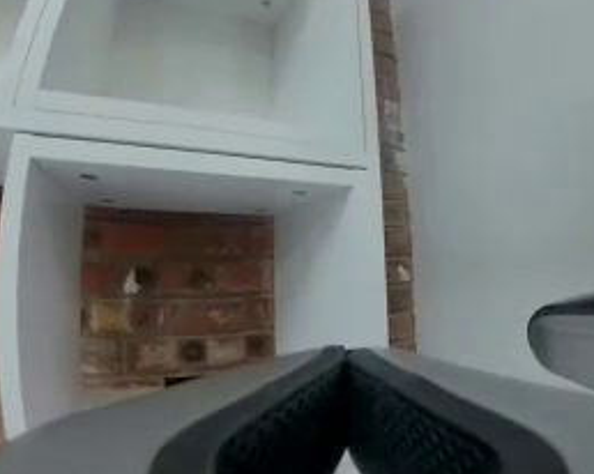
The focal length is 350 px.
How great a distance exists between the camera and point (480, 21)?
1.693 feet

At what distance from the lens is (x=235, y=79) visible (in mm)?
514

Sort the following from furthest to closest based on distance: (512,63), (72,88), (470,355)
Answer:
(470,355) > (512,63) > (72,88)

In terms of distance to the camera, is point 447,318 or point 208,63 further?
point 447,318

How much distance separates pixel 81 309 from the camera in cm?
48.2

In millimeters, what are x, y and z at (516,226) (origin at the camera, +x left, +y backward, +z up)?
(-348, -488, 8)

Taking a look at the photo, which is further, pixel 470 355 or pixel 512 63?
pixel 470 355

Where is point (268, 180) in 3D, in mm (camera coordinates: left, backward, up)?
(24, -283, 46)

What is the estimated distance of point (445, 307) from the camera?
0.637 metres

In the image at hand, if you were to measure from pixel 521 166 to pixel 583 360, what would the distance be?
1.550 ft

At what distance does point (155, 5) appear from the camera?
1.509ft

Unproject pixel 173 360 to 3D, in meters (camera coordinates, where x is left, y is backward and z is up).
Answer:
(0.190, -0.528, -0.191)

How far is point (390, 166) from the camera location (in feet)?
2.341

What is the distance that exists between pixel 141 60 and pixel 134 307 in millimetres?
362

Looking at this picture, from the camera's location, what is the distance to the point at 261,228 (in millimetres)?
592

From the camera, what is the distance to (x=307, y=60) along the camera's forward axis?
1.321 feet

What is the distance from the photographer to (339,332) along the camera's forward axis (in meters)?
0.337

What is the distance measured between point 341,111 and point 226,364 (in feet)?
1.420

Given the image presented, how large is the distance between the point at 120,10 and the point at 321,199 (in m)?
0.425

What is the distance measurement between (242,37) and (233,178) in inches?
14.76

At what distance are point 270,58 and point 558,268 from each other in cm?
56.4

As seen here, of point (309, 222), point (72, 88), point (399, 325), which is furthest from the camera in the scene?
point (399, 325)

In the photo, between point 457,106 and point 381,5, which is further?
point 381,5
